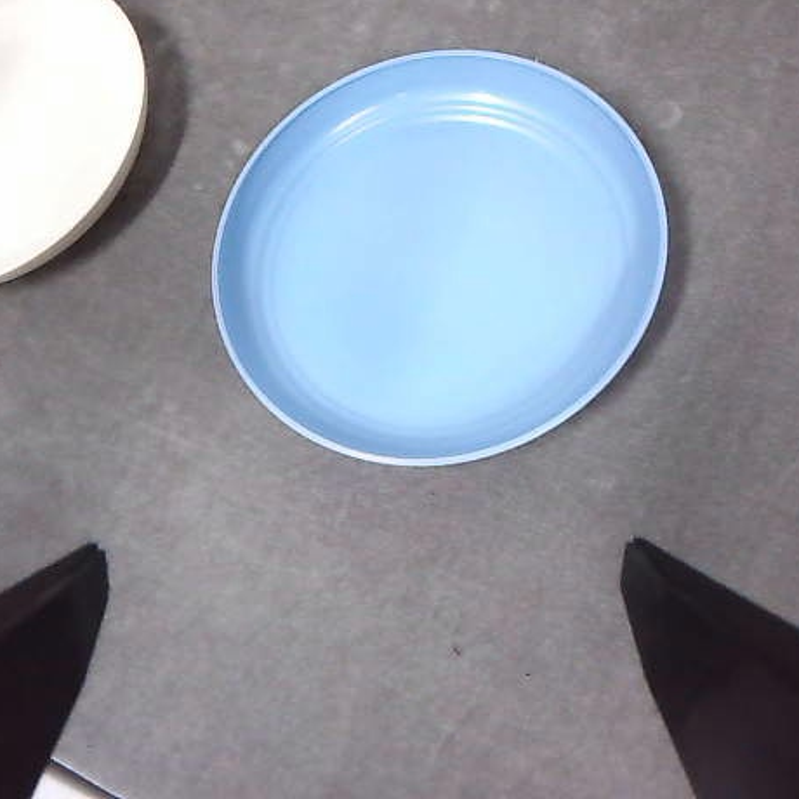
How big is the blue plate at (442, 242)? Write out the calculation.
Physical size: about 19.8 cm
Edges: (214, 257), (664, 257)
Apparent size = 664 - 214 = 450 px
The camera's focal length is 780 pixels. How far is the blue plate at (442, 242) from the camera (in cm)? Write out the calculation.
Depth = focal length * physical size / apparent size = 780 * 19.8 / 450 = 34.3 cm
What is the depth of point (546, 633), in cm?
30.9
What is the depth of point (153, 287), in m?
0.401
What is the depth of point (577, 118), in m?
0.356
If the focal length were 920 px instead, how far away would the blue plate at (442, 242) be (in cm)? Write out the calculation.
Depth = focal length * physical size / apparent size = 920 * 19.8 / 450 = 40.5 cm
